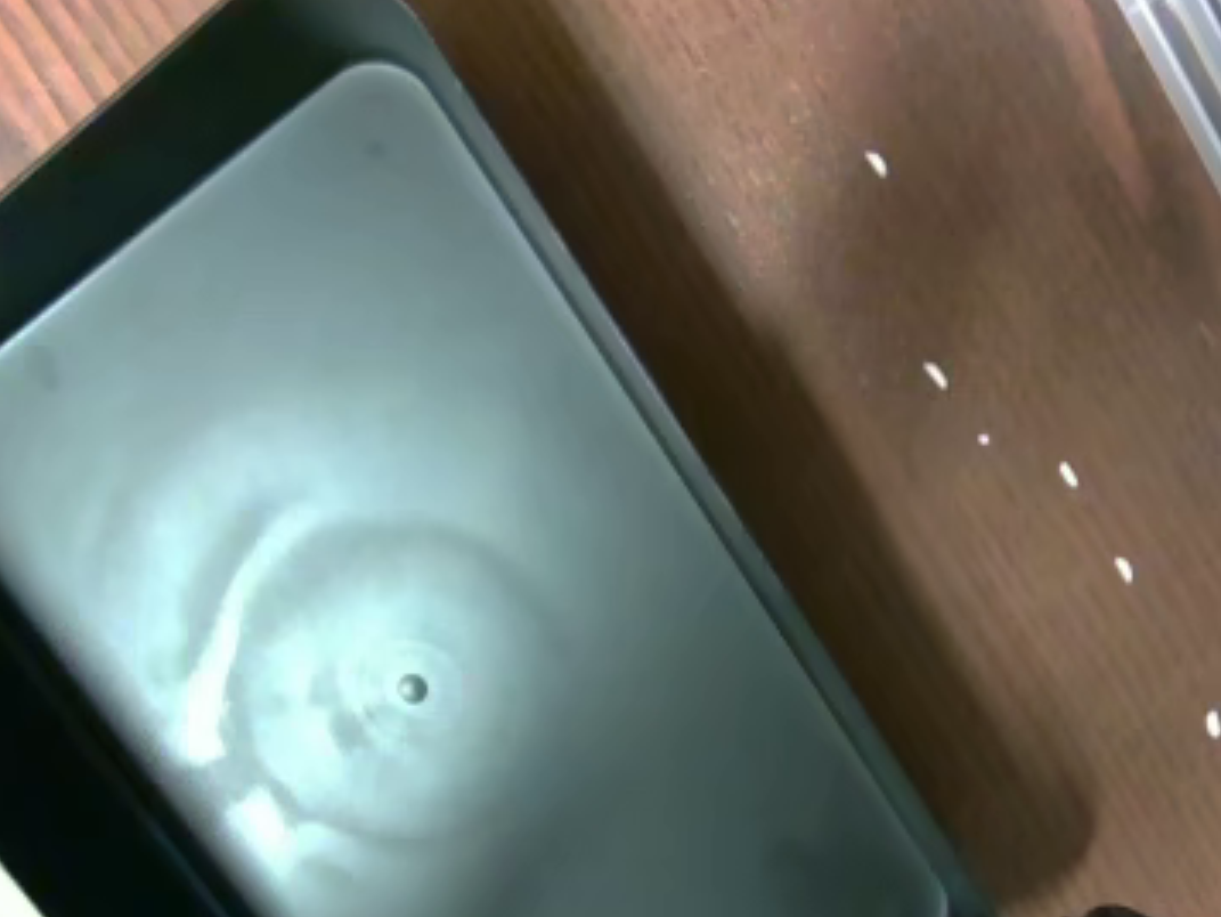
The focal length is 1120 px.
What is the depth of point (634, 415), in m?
0.250
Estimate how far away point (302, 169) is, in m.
0.246
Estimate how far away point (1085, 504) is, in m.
0.245
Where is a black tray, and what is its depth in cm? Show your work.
Position in the image: (247, 532)
Edges: (43, 906), (710, 477)
Size in pixels = sqrt((710 - 43)**2 + (906 - 477)**2) = 793 px
Actual size ~ 18.6 cm
Distance = focal length * actual size / size in pixels = 1120 * 18.6 / 793 = 26.3 cm
